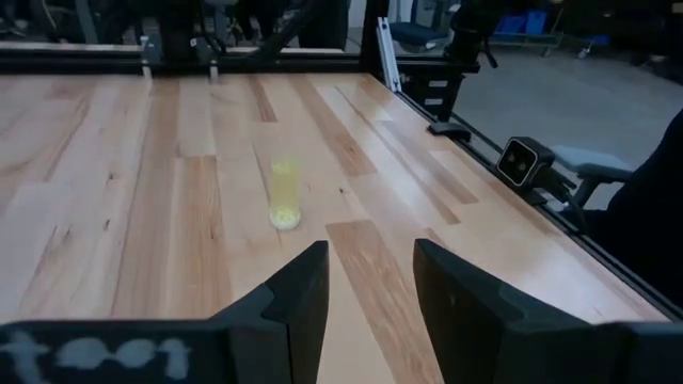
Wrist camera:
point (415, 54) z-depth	0.802 m
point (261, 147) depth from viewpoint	0.423 m
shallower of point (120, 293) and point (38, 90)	point (120, 293)
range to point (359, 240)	0.306 m
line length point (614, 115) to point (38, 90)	3.988 m
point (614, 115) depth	3.143 m
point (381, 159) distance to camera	0.429 m
